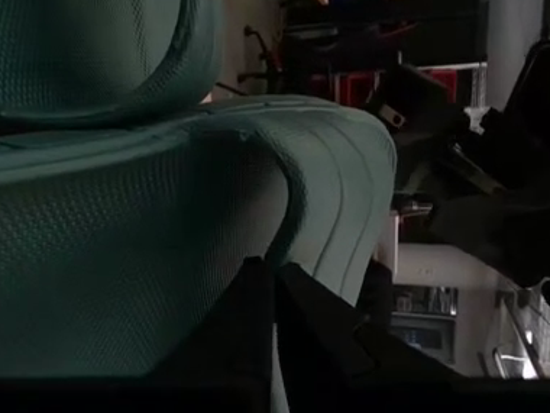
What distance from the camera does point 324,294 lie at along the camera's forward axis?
85 millimetres

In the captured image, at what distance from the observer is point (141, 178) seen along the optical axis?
121 millimetres

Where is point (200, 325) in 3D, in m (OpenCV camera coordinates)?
(-0.012, 0.018, 0.072)

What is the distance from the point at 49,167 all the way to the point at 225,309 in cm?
5.7

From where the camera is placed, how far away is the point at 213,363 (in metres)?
0.061

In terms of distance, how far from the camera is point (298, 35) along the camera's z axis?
3.498 m

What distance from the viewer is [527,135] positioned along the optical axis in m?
0.277

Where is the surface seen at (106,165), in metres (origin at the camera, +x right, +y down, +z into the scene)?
(-0.042, -0.010, 0.113)

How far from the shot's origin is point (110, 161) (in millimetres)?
113

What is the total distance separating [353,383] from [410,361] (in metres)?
0.010

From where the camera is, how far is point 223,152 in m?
0.129

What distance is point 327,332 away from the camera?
0.071 m

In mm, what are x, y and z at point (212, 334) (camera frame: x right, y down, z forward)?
(-10, 19, 69)

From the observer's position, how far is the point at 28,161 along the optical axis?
0.101m
